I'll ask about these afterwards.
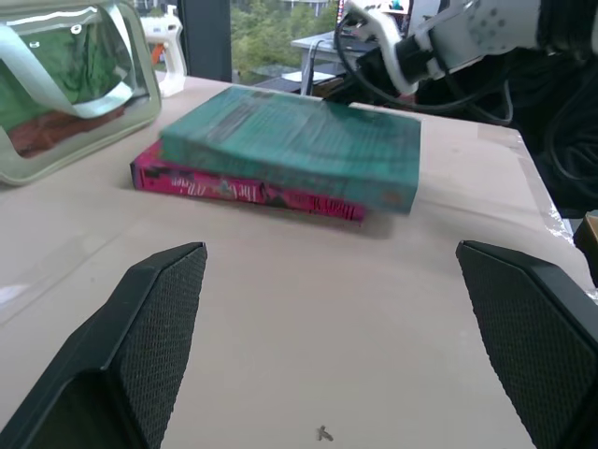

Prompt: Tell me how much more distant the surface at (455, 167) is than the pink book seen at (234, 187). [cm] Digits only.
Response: 11.5

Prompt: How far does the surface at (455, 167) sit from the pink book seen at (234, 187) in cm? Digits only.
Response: 28.8

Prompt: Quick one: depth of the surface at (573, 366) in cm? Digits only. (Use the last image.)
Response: 6.0

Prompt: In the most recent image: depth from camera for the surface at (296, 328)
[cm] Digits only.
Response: 23.7

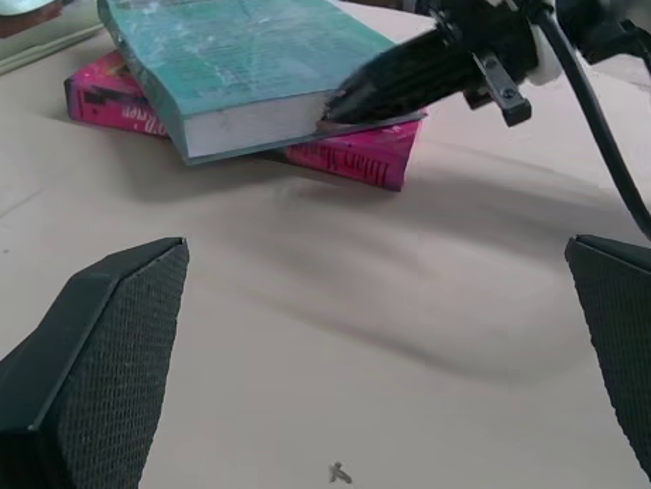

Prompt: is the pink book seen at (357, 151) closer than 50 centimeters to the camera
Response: yes

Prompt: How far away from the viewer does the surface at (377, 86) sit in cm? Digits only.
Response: 30.0

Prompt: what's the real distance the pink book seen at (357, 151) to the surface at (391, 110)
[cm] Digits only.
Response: 3.6

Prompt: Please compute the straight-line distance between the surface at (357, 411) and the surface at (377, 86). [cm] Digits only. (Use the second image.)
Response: 17.4

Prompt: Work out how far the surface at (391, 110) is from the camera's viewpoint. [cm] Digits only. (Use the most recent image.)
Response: 31.1

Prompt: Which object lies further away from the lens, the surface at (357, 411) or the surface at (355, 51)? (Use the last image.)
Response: surface at (355, 51)

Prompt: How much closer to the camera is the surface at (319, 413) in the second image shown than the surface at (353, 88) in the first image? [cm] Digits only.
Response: 21.7

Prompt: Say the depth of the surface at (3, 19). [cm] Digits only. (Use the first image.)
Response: 31.1

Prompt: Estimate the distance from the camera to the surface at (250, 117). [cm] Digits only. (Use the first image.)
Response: 40.3

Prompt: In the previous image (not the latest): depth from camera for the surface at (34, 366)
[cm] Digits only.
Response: 20.3

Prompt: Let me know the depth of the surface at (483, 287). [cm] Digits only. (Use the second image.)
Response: 27.6

